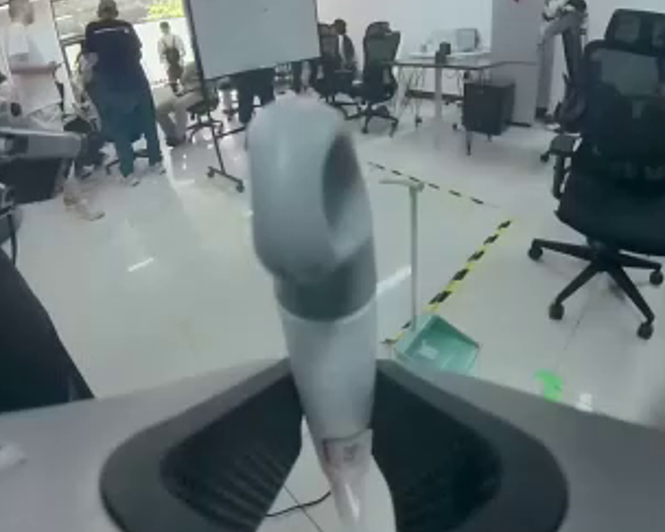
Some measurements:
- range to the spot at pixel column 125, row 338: 1.4 m
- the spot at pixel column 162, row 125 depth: 3.7 m
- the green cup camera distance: can't see any green cup
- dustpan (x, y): column 438, row 344
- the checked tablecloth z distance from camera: not in frame
